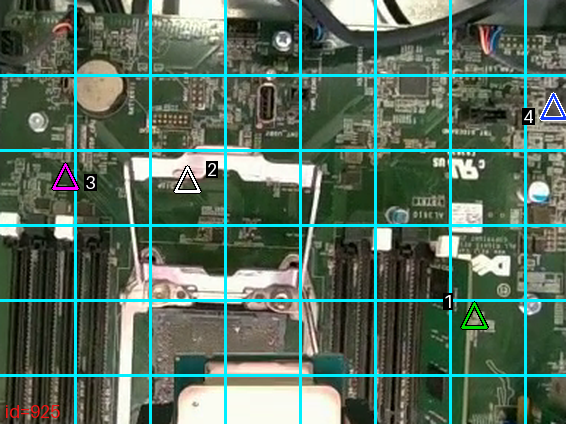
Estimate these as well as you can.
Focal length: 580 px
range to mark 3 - 21.9 cm
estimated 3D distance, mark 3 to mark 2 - 4.8 cm
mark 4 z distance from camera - 23.7 cm
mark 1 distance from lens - 23.5 cm
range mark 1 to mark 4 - 8.8 cm
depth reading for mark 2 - 22.3 cm
